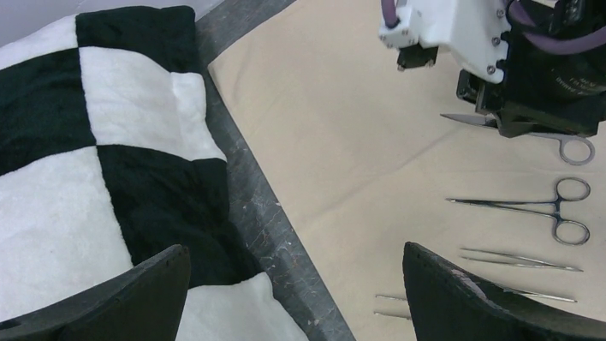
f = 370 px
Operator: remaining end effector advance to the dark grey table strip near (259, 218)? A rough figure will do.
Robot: Roughly 0.19 m
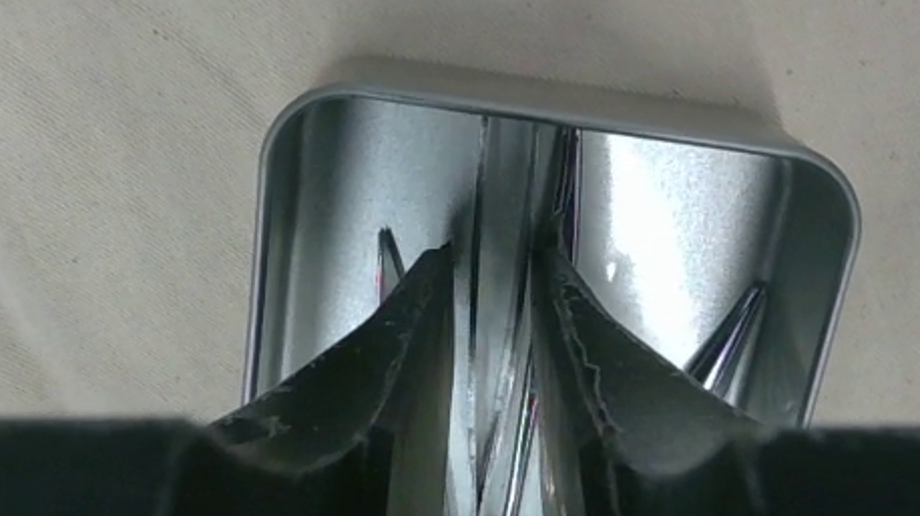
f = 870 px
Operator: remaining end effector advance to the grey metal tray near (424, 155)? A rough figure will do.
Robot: Roughly 0.02 m
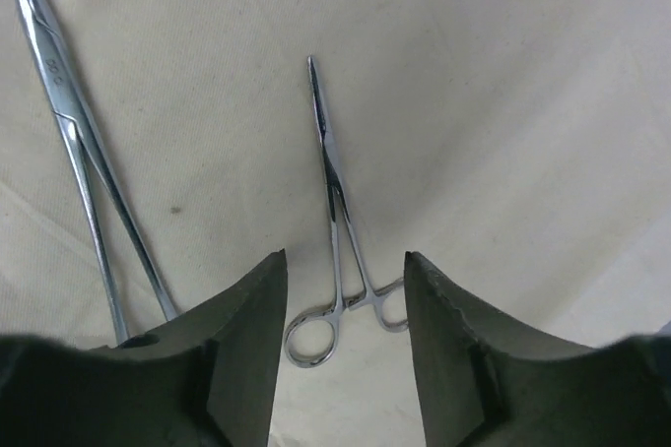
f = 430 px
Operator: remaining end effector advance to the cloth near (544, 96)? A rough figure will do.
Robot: Roughly 0.07 m
